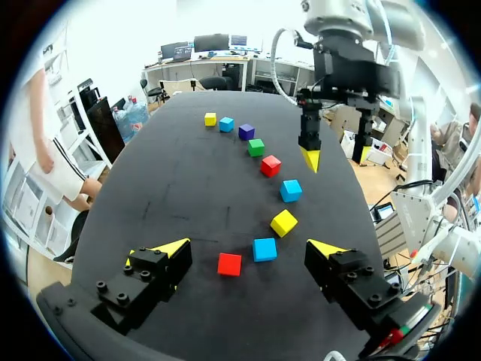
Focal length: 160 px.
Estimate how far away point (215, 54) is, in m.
2.043
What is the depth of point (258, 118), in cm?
50.0
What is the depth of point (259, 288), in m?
0.203
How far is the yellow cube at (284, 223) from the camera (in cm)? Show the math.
Actual size ≈ 3.2 cm
Endpoints: (276, 215), (290, 230)
Apparent size = √((290 - 276)² + (230 - 215)²) = 21 px
Distance from the camera = focal length · actual size / apparent size = 160 · 3.2 / 21 = 24.4 cm
